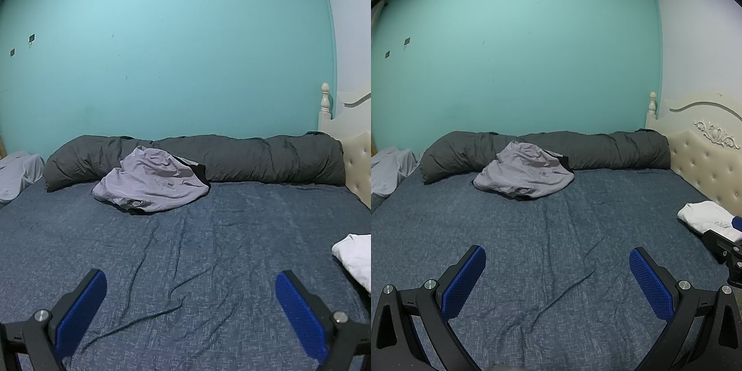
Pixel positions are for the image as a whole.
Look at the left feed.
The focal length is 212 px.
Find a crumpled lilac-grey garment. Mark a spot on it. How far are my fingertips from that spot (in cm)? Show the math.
Where the fingertips would meet: pixel (192, 270), depth: about 12.9 cm
Crumpled lilac-grey garment: pixel (154, 183), depth: about 86.1 cm
Forward = object depth - fingertip depth = 86.1 - 12.9 = 73.2 cm
Right of the fingertips: about -15.3 cm
Down from the fingertips: about -15.7 cm
Distance = sqrt(forward^2 + right^2 + down^2) = sqrt(73.2^2 + (-15.3)^2 + (-15.7)^2) = 76.4 cm
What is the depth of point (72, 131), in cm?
125.7
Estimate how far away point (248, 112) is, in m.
1.139
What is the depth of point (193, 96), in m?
1.126
